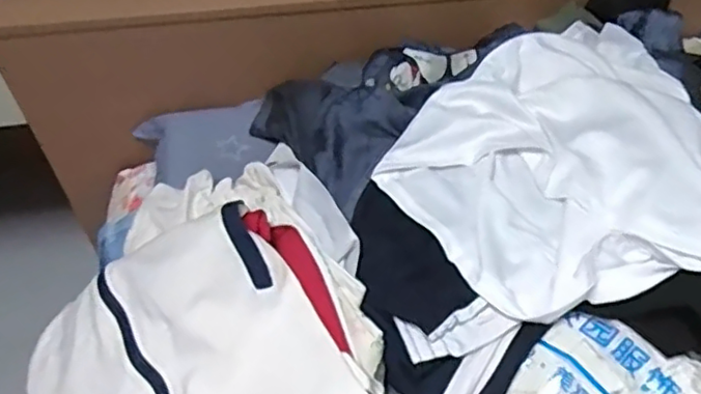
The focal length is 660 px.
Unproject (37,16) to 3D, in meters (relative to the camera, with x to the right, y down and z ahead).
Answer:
(-0.423, -0.245, 0.885)

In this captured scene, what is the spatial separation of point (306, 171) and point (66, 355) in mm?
352

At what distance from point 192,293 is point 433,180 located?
0.960 feet

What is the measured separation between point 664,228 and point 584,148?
133mm

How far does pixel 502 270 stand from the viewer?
0.642 metres

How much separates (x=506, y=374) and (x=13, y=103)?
31.77 inches

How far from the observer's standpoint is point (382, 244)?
27.74 inches

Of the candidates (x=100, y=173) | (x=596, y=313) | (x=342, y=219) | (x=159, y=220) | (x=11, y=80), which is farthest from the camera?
(x=100, y=173)

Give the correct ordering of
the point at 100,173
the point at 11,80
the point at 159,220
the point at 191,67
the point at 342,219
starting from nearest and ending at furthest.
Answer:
the point at 342,219, the point at 159,220, the point at 11,80, the point at 191,67, the point at 100,173

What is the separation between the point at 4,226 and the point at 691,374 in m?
1.440

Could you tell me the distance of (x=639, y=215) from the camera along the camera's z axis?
2.128 ft

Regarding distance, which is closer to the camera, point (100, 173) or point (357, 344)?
point (357, 344)

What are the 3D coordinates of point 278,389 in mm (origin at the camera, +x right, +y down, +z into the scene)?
(-69, 183, 634)

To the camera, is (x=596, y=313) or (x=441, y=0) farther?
(x=441, y=0)

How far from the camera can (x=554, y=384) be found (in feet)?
1.940

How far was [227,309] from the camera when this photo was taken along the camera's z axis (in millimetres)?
681

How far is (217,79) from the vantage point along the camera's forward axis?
1121mm

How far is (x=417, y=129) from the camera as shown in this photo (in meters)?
0.793

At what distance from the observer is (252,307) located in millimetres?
678

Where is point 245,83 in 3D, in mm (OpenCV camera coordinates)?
(-184, -199, 1145)

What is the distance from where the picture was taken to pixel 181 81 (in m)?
1.093

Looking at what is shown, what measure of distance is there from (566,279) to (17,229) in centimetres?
132.2

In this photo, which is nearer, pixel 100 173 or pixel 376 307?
pixel 376 307
